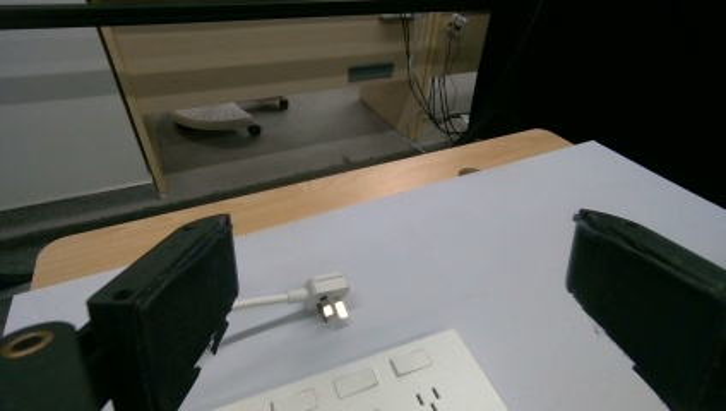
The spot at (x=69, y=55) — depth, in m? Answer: 1.039 meters
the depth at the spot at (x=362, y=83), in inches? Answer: 61.3 inches
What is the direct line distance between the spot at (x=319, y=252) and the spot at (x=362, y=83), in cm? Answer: 129.4 centimeters
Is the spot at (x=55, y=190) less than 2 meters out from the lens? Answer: Yep
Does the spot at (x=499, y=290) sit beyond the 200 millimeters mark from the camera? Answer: Yep
